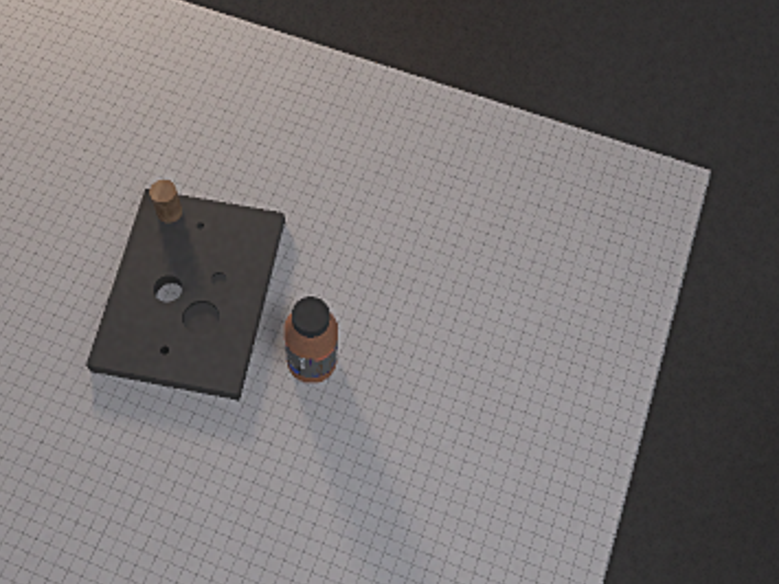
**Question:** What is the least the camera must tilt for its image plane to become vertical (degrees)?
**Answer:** 64 degrees

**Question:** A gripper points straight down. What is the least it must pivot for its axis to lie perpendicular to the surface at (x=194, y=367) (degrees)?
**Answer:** 0 degrees

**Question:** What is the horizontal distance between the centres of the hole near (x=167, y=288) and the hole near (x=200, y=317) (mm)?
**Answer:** 43 mm

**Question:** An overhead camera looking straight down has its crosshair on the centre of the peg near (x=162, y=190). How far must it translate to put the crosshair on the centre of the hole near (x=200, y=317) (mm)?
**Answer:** 115 mm

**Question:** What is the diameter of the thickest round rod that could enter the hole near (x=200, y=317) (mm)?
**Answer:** 33 mm

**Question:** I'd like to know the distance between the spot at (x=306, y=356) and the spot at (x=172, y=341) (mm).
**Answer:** 132 mm

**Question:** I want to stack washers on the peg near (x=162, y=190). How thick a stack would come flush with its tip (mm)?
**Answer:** 36 mm

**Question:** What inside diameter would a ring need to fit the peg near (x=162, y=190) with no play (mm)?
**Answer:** 24 mm

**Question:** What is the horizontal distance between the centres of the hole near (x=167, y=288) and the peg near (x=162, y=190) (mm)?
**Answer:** 81 mm

